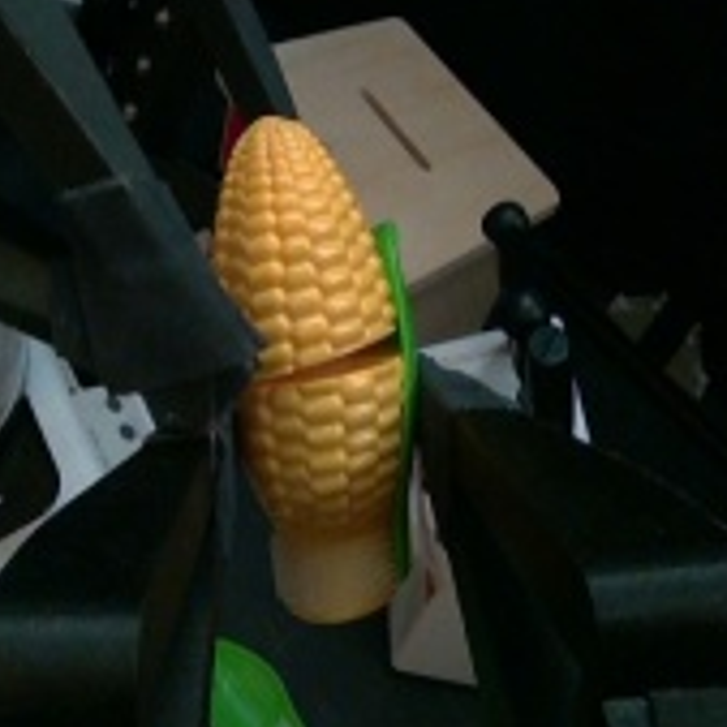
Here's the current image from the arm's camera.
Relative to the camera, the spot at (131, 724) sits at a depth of 70 millimetres.
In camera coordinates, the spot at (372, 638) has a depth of 335 millimetres.
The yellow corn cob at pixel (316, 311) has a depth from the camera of 119 millimetres.
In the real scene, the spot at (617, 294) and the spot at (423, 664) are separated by 281 millimetres, point to point.
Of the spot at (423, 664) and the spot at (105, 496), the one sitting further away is the spot at (423, 664).
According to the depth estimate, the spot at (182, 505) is 91 millimetres from the camera.
